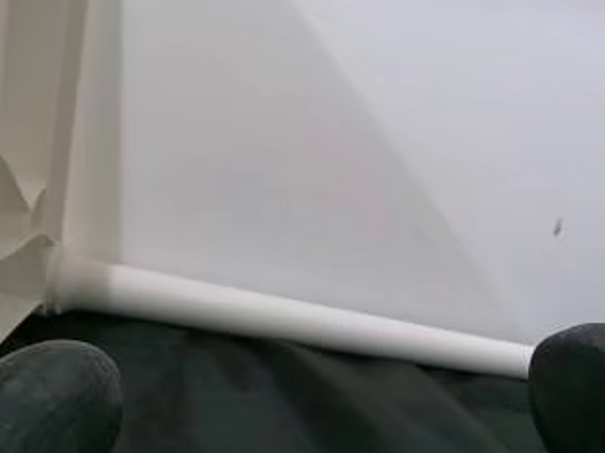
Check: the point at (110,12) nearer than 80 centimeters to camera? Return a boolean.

true

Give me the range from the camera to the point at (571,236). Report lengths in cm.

57.1 centimeters

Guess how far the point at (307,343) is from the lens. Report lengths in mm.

515 millimeters

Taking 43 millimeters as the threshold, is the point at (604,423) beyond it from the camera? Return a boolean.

true

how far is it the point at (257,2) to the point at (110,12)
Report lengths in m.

0.099 meters

